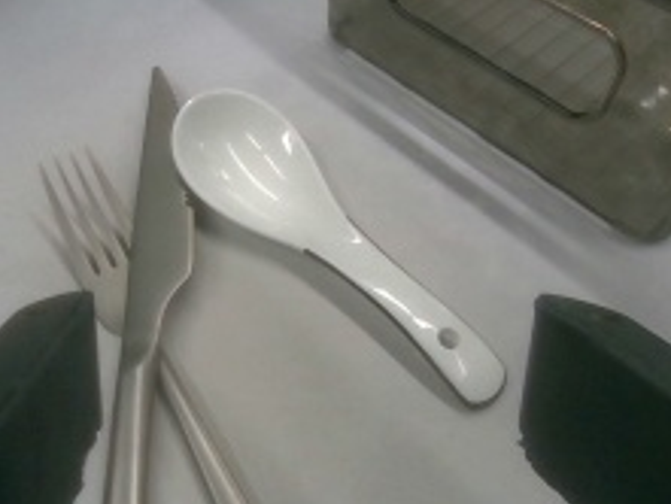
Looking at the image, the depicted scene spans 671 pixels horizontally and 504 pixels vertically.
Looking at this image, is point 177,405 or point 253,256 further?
point 253,256

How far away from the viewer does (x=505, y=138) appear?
23.6 centimetres

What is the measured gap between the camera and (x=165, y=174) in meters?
0.22

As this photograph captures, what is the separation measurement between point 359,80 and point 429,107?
3.0cm

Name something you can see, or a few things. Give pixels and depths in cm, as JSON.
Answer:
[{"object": "steel knife", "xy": [147, 302], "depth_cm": 19.4}]

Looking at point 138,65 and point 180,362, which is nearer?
point 180,362

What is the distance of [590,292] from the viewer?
0.21m

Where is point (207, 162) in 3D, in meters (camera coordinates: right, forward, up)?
(-0.043, 0.218, 0.030)

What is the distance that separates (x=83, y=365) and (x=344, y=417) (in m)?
0.11

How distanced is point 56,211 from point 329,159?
0.10m

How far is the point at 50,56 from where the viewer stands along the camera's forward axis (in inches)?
10.59

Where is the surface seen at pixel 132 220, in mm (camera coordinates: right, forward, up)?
(-71, 223, 11)

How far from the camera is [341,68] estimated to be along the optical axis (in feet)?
0.88

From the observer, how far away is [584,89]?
25.8cm

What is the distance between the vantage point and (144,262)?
7.95 inches

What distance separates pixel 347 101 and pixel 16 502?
21.4cm

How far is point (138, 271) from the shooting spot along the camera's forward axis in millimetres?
200

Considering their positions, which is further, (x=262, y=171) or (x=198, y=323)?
(x=262, y=171)
